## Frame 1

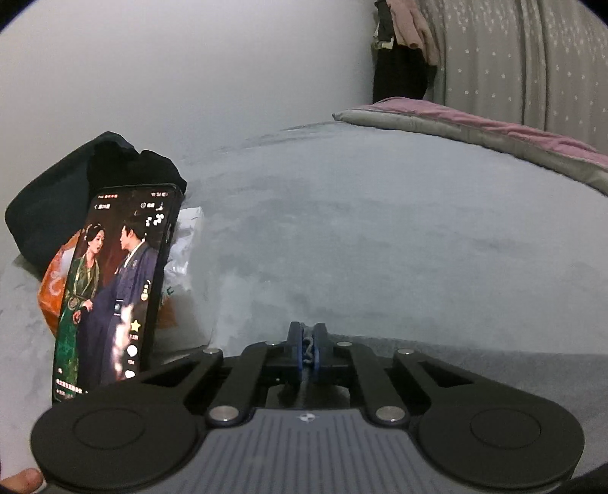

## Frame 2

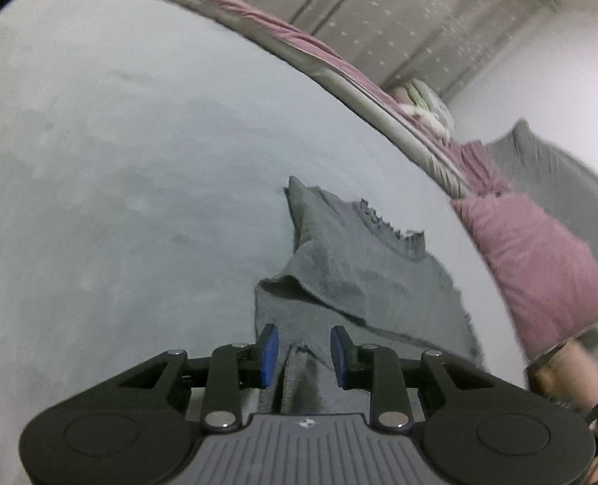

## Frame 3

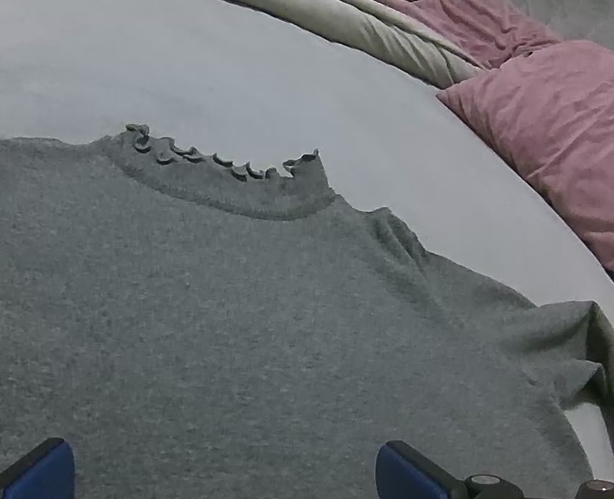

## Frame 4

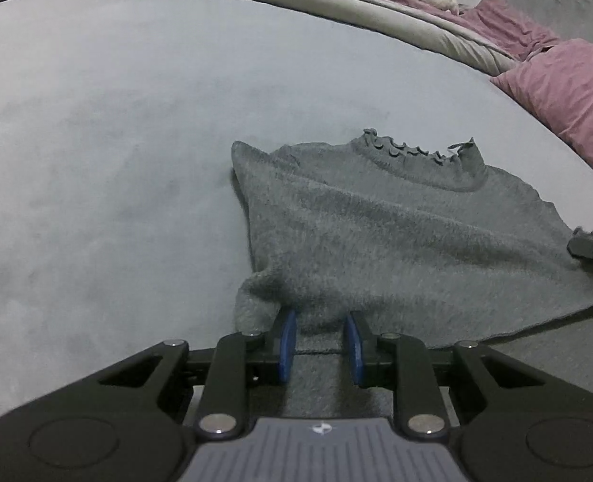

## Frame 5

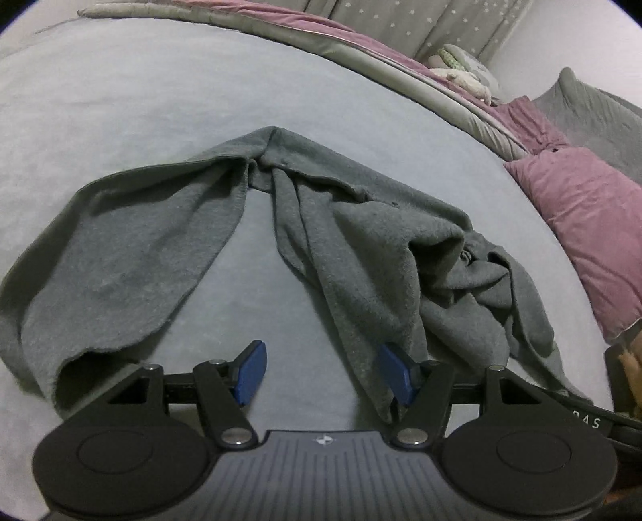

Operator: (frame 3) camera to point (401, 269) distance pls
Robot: 33.5 centimetres
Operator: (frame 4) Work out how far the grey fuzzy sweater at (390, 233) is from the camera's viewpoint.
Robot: 20.7 centimetres
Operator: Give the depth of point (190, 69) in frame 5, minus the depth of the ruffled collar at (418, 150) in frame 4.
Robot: 4.9 centimetres
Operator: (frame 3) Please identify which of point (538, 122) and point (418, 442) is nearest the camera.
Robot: point (418, 442)
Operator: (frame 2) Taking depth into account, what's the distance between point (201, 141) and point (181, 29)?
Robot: 50.7 centimetres
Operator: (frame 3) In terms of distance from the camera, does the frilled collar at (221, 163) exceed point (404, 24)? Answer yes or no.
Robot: no
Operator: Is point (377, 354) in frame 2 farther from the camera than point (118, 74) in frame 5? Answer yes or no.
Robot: no
